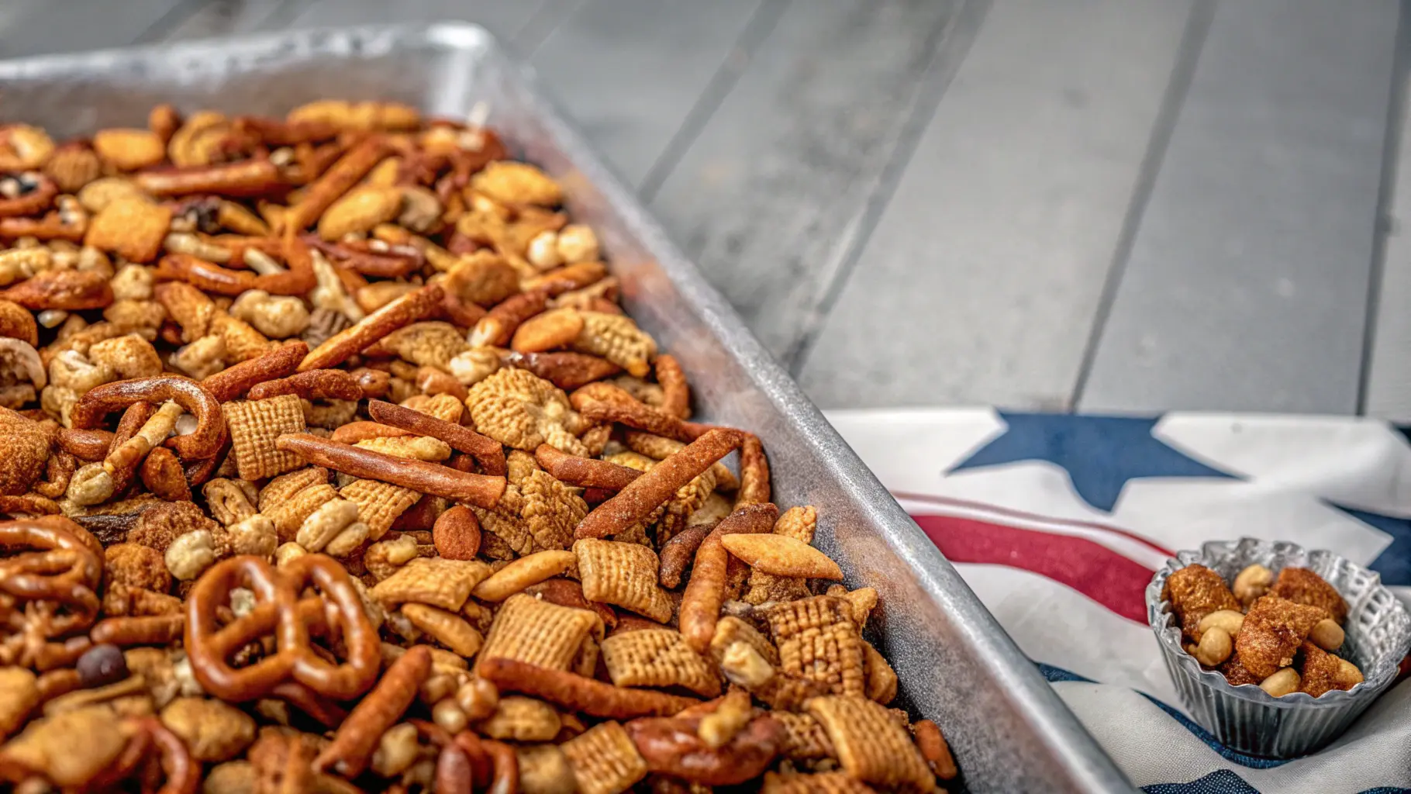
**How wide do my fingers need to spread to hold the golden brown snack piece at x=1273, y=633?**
Something like 1.4 cm.

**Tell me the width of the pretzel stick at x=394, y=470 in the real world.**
It measures about 0.6 cm.

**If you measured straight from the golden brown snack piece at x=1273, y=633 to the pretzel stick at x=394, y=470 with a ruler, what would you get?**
Just about 20.4 cm.

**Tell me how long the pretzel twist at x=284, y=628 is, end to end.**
Maybe 3.7 cm.

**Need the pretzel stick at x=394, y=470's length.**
It comes to about 5.1 cm.

